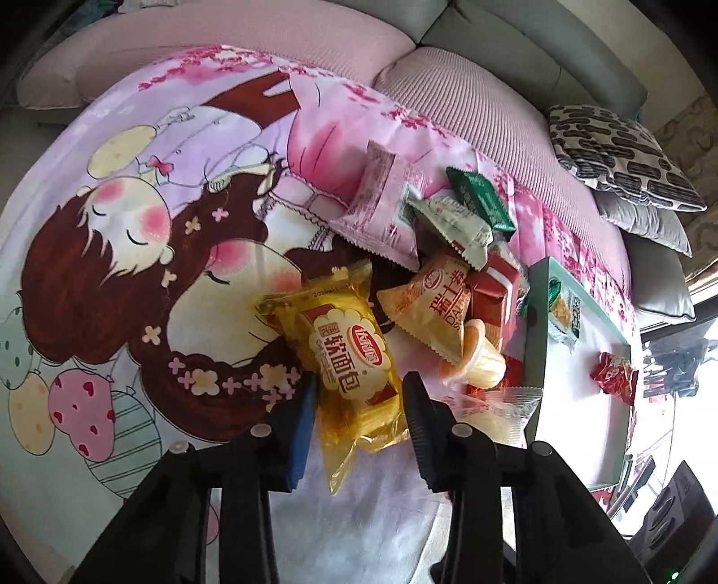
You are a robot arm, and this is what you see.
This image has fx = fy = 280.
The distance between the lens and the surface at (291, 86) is 8.5 in.
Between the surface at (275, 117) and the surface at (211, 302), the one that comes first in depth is the surface at (211, 302).
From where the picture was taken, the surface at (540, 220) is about 11.7 in away.
